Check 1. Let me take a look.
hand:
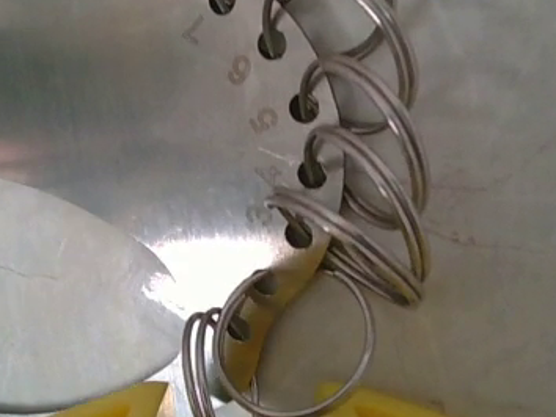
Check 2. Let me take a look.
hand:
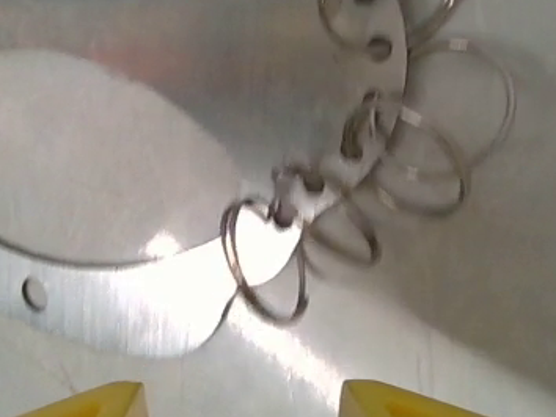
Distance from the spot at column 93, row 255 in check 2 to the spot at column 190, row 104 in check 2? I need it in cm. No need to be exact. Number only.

5

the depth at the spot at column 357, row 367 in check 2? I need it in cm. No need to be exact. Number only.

12

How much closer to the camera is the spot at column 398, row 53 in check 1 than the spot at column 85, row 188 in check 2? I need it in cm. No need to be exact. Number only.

6

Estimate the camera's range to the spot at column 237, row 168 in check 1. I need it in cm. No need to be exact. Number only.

9

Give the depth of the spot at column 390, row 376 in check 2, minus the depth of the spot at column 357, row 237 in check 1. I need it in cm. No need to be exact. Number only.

3

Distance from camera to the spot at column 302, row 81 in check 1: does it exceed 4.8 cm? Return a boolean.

True

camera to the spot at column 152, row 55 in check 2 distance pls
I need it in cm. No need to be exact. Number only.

13

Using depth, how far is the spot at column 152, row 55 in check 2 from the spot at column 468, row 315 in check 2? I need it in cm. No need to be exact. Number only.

8

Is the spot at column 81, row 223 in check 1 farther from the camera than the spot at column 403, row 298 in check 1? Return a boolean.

True

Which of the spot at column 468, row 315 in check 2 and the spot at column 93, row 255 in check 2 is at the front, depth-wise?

spot at column 468, row 315 in check 2

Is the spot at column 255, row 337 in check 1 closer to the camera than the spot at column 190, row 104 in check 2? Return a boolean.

True

